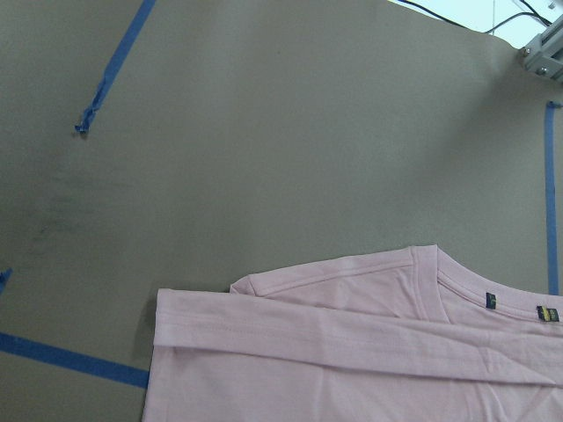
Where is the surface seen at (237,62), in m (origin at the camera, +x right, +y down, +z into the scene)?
(-0.039, -0.130, 0.354)

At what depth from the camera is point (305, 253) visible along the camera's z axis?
0.30 meters

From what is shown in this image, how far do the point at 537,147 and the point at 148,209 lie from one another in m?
0.36

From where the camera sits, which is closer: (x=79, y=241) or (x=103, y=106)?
(x=79, y=241)

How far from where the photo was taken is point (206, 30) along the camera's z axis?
0.36 m

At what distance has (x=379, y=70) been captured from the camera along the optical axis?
386mm

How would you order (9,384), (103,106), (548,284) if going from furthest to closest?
(548,284) → (103,106) → (9,384)

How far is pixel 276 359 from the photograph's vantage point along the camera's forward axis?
0.27m

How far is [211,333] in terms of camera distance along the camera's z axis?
26.8cm

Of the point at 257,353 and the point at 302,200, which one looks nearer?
the point at 257,353

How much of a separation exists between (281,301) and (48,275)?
153 millimetres

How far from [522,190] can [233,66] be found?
11.08 inches

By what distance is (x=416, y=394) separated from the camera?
28.4 centimetres

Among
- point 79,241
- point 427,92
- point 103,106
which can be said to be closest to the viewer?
point 79,241

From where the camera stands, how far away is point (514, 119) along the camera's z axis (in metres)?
0.40

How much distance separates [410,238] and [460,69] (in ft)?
0.65

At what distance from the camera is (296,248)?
0.30 metres

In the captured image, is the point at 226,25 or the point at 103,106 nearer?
the point at 103,106

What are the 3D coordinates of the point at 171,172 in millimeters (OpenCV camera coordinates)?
(-82, -30, 304)

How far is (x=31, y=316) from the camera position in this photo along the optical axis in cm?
25.1

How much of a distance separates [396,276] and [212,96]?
0.21 m

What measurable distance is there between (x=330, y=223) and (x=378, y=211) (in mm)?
44

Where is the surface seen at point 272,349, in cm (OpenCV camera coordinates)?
(-0.6, 9.1, 27.4)
